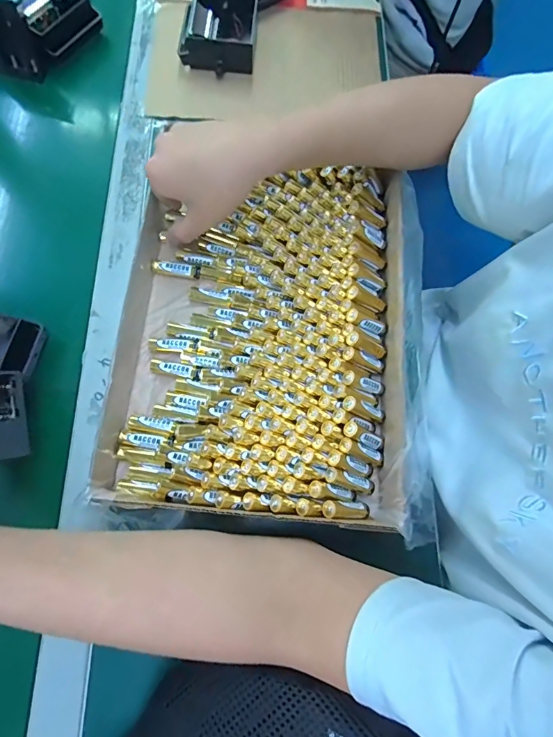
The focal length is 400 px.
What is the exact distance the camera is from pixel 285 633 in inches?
10.95

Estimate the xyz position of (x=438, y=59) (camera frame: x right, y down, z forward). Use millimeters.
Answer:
(305, -585, 727)

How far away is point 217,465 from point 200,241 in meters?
0.234

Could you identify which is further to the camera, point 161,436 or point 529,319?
point 161,436

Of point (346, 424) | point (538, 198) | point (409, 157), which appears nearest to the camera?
point (538, 198)

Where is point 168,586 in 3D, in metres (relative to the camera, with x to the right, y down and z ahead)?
(-0.072, 0.144, 0.271)

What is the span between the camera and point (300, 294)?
0.394 m

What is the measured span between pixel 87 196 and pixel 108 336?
0.598 meters

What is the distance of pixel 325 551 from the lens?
327 millimetres

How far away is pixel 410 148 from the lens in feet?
1.294

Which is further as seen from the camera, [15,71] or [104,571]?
[15,71]

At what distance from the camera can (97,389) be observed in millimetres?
386

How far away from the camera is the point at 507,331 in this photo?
307 millimetres

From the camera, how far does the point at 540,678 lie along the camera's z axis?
216 mm

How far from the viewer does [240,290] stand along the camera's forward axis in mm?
405

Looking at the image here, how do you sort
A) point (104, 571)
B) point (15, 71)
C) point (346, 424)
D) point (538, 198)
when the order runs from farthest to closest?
1. point (15, 71)
2. point (346, 424)
3. point (538, 198)
4. point (104, 571)

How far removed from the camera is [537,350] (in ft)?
0.939

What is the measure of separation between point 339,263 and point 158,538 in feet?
0.960

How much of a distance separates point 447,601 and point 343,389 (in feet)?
0.570

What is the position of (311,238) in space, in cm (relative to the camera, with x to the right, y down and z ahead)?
(3.5, -13.4, 40.3)

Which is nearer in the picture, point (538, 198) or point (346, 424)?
point (538, 198)

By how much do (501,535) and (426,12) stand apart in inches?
32.44

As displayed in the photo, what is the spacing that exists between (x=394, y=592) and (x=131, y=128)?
0.543 m
